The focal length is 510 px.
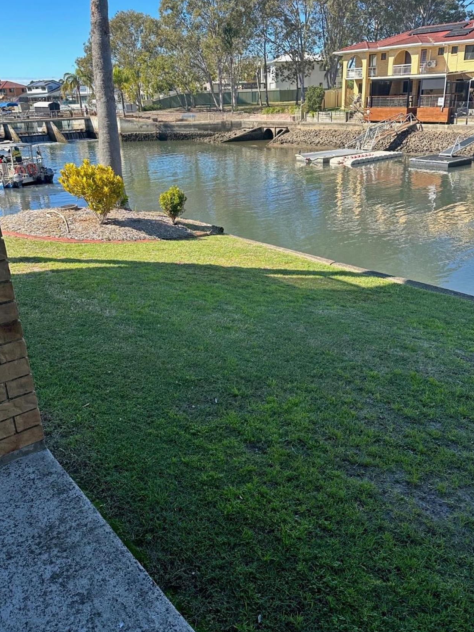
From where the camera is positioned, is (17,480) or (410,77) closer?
(17,480)

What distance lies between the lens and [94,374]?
4.32 meters

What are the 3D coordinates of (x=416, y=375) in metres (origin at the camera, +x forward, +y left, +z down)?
(4.76, -1.67, 0.55)

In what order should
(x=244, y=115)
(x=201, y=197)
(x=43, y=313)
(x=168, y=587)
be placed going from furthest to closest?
(x=244, y=115)
(x=201, y=197)
(x=43, y=313)
(x=168, y=587)

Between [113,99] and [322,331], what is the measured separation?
37.0 ft

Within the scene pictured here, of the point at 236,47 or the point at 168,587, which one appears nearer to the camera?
the point at 168,587

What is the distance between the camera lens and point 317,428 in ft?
12.2

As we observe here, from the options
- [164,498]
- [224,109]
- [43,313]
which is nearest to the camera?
[164,498]

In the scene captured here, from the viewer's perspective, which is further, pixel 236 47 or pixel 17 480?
pixel 236 47

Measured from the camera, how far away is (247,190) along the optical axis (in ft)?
82.1

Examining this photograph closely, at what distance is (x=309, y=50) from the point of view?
54.3 m

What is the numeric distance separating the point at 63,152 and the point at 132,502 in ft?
153

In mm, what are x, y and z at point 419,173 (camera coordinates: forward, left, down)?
(28157, -10204, -7999)

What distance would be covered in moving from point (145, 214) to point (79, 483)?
1228cm

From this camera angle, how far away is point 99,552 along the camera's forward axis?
2.21m

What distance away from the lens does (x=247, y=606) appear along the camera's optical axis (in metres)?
2.33

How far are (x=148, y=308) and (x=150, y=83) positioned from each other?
66.1m

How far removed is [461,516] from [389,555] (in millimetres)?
607

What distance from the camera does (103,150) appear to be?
14.1m

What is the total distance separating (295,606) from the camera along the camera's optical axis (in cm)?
233

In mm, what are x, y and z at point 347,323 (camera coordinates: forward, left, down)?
(6294, -1371, 85)

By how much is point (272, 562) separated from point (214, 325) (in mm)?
3476

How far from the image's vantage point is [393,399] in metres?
4.26
